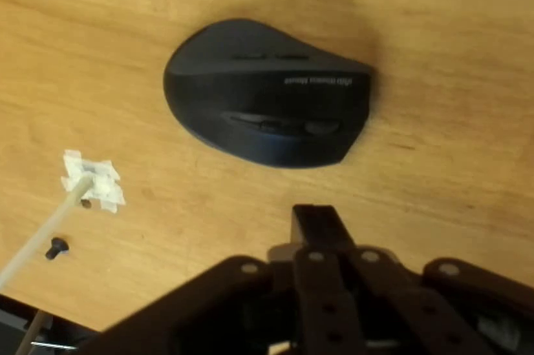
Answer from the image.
Operator: How long is the mouse from one end to the other?
[A] 0.02 meters [B] 0.05 meters [C] 0.10 meters
Robot: C
Operator: Grasp planning: width of the mouse?
[A] 0.04 meters [B] 0.06 meters [C] 0.09 meters
Robot: B
Operator: Any idea how far the dark screw near 58,243 is from the mouse near 267,96?
[A] 0.17 meters [B] 0.25 meters [C] 0.36 meters
Robot: B
